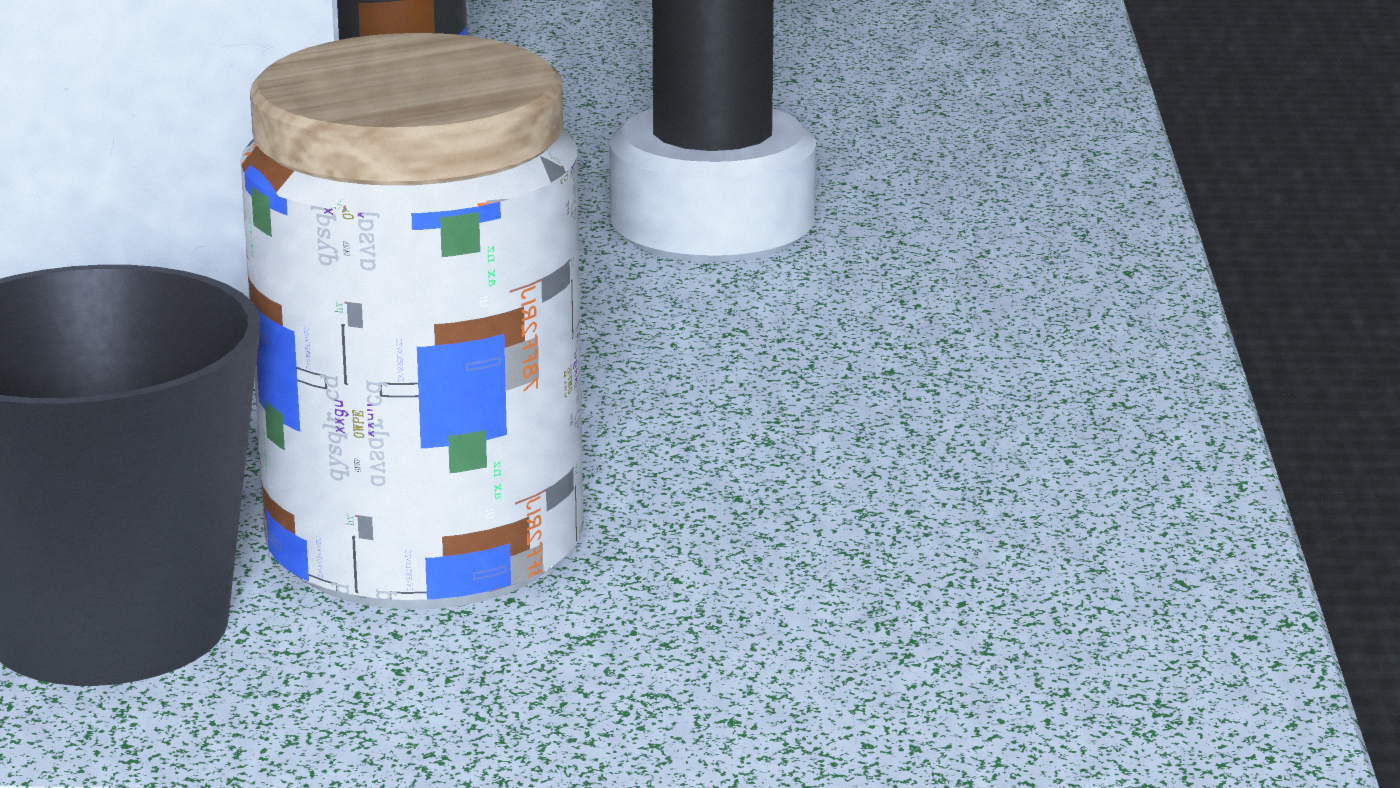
### What's the depth of the jar near (415, 317) in this frame? No need to be exact.
75 centimetres.

### Given point (6, 168) and the cup near (120, 468), return the one farther from the camera.
Point (6, 168).

### If I'm looking through this camera, how far away is point (391, 453)? No need to be exact.
77 centimetres.

### What depth would a depth sensor at the camera report for point (46, 63)? No need to be exact.
91 centimetres.

### Point (665, 446) — depth? No need to be exact.
88 centimetres.

### camera to point (285, 563) distance pls
No need to be exact.
80 centimetres.

### Point (23, 168) is how far from the camera? No need to be exact.
92 centimetres.

### Along the viewing direction, how far away is point (367, 108)? No need to be exact.
75 centimetres.

